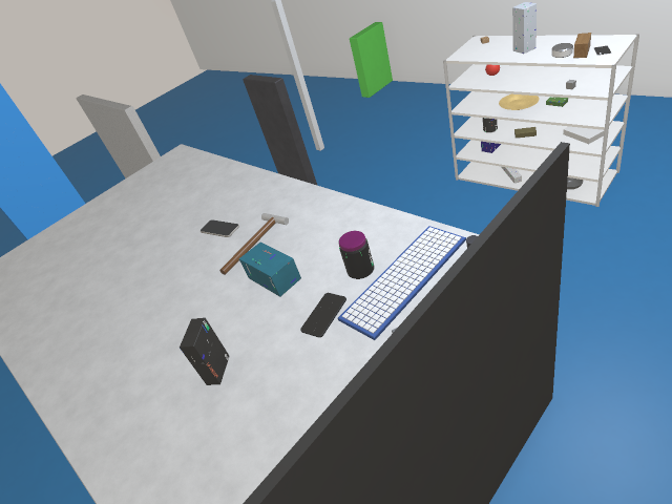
**Question:** Depth reading at the jar at 356,254?
**Answer:** Roughly 1.35 m from the viewpoint.

**Question:** Taking the surface at 204,336 as the closer one, how much farther is the surface at 295,280?
**Answer:** By about 0.27 m.

**Question:** What's the depth to the box at 205,351?
**Answer:** The camera is 1.20 m from the box at 205,351.

**Question:** Guess how far the phone at 323,315 is from the lens.
**Answer:** 1.33 m, roughly.

